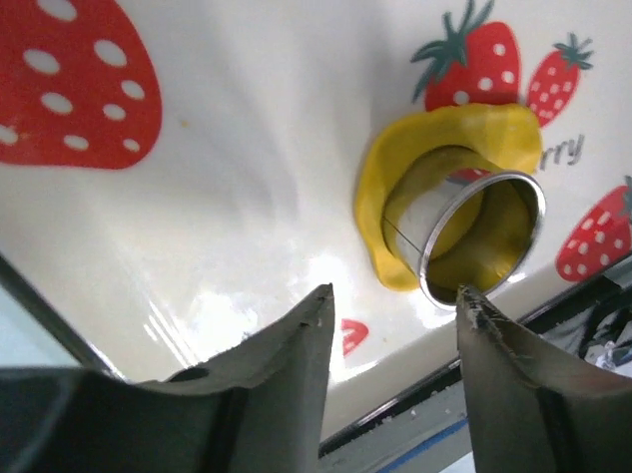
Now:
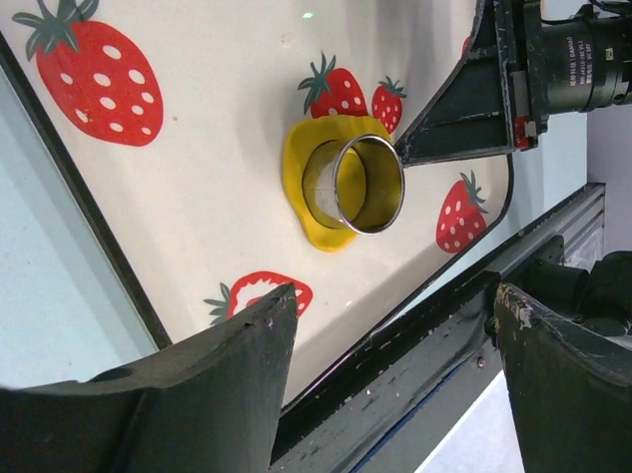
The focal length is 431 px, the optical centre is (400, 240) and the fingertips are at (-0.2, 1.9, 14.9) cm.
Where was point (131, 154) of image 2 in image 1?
[103, 183]
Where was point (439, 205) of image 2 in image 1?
[578, 217]
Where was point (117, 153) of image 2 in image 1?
[78, 183]
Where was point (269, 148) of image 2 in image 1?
[340, 160]
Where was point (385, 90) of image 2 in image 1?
[561, 58]
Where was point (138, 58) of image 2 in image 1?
[114, 21]
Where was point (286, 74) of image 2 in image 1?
[396, 35]
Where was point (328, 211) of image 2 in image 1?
[409, 265]
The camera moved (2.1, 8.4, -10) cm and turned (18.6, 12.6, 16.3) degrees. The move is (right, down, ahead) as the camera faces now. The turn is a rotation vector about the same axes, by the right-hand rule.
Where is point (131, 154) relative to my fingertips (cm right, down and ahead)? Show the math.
In image 1: (103, 183)
Lens distortion: small
With the camera's turn undone = (103, 183) rotated by (-18.6, -12.6, -16.3) degrees = (-68, 452)
Disparity in y = 452 - 154 = 298 px
Pixels from centre = 452 - 240 = 212 px
Depth = (focal length * move down - pixels from centre * move ahead) / disparity = (431 * 8.4 - 212 * (-10)) / 298 = (3620.4 - (-2120)) / 298 = 5740.4 / 298 = 19.3 cm
Right of the camera ~ -12.2 cm
Down from the camera ~ -3.9 cm
Offset = (right, down, depth) - fingertips = (-12.2, -3.9, 19.3) - (-0.2, 1.9, 14.9) = (-12.0, -5.8, 4.4) cm
If I closed now, would that point be between the fingertips? no
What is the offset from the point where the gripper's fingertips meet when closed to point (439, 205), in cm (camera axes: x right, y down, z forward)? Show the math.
In image 1: (578, 217)
Lens distortion: small
With the camera's turn undone = (578, 217) rotated by (-18.6, -12.6, -16.3) degrees = (484, 321)
Disparity in y = 321 - 205 = 116 px
Pixels from centre = 321 - 240 = 81 px
Depth = (focal length * move down - pixels from centre * move ahead) / disparity = (431 * 8.4 - 81 * (-10)) / 116 = (3620.4 - (-810)) / 116 = 4430.4 / 116 = 38.2 cm
Right of the camera = (x - centre x) * depth / focal length = (439 - 400) * 38.2 / 431 = 3.5 cm
Down from the camera = (y - centre y) * depth / focal length = (205 - 240) * 38.2 / 431 = -3.1 cm
Offset = (right, down, depth) - fingertips = (3.5, -3.1, 38.2) - (-0.2, 1.9, 14.9) = (3.7, -5.0, 23.3) cm
If I closed now, would that point be between the fingertips? no
